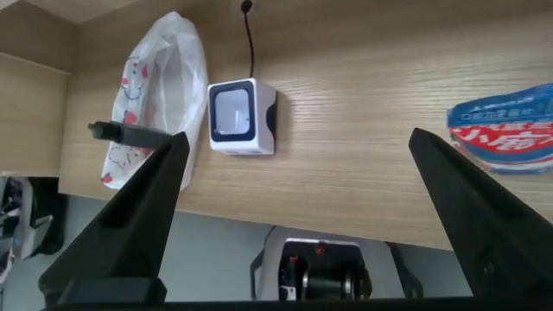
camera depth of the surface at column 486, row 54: 34.4 centimetres
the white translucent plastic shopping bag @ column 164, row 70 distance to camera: 59.8 centimetres
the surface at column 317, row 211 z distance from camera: 42.2 centimetres
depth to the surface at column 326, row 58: 43.8 centimetres
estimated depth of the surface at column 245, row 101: 42.2 centimetres
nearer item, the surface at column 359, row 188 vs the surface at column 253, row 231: the surface at column 359, row 188
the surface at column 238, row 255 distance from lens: 133.4 centimetres
